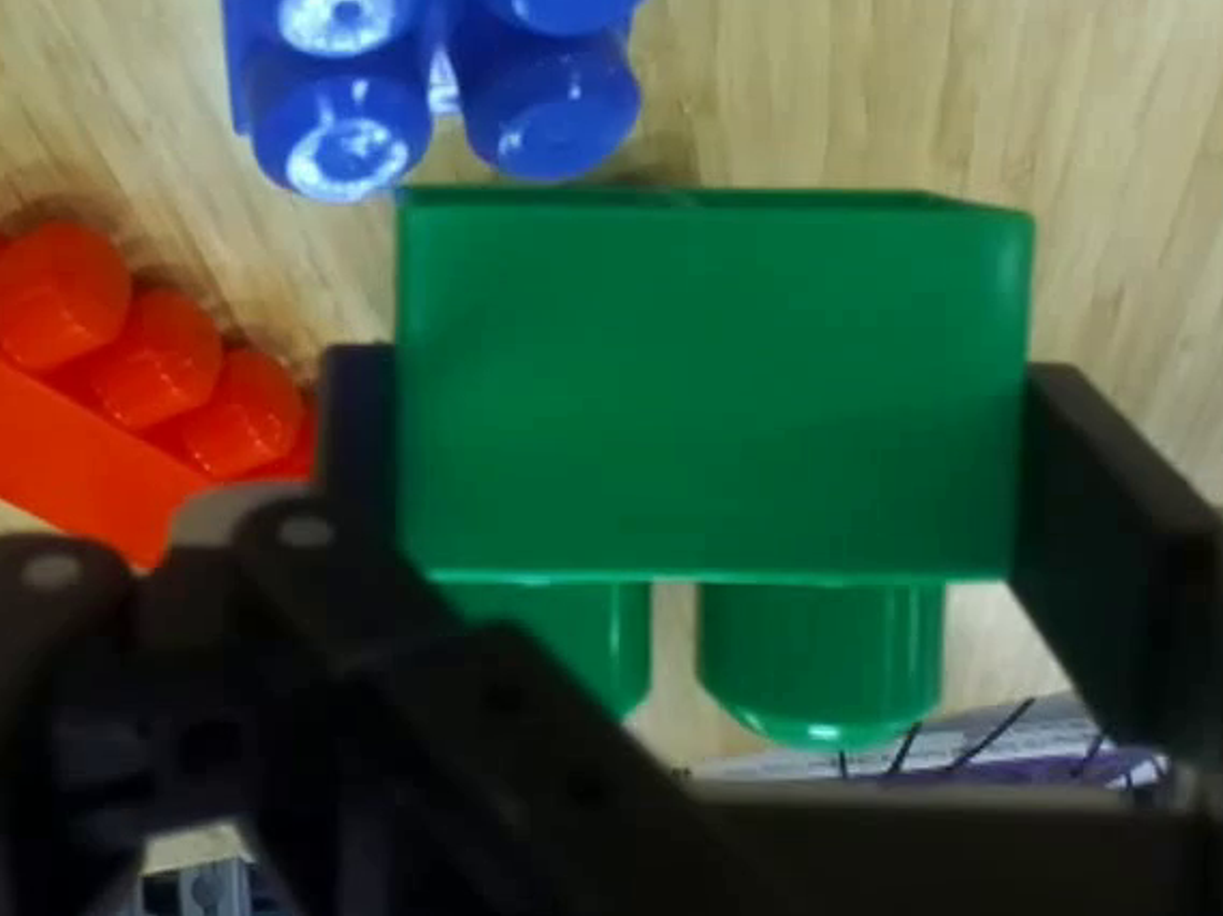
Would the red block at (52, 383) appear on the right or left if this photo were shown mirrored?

Right

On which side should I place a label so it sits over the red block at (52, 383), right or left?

Left

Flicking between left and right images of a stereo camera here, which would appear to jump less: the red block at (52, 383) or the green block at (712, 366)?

The red block

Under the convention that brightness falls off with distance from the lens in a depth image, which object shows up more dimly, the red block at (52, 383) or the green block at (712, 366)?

The red block

